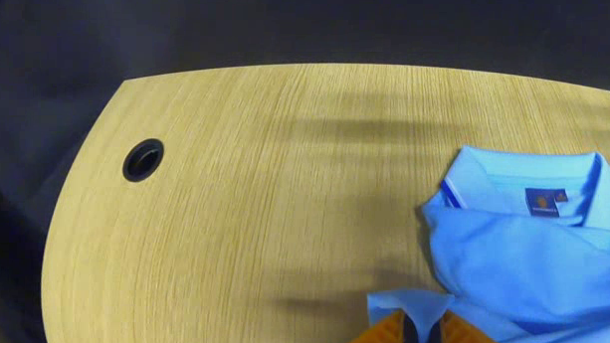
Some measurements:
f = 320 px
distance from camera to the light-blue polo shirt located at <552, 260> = 15.1 centimetres
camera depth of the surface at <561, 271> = 14.6 centimetres
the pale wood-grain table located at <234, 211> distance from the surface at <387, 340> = 18.3 centimetres
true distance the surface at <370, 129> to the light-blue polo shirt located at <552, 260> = 18.8 centimetres
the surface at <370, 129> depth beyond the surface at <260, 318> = 6.4 centimetres
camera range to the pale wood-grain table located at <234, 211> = 26.0 centimetres
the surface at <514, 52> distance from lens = 24.2 centimetres
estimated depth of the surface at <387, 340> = 10.2 centimetres
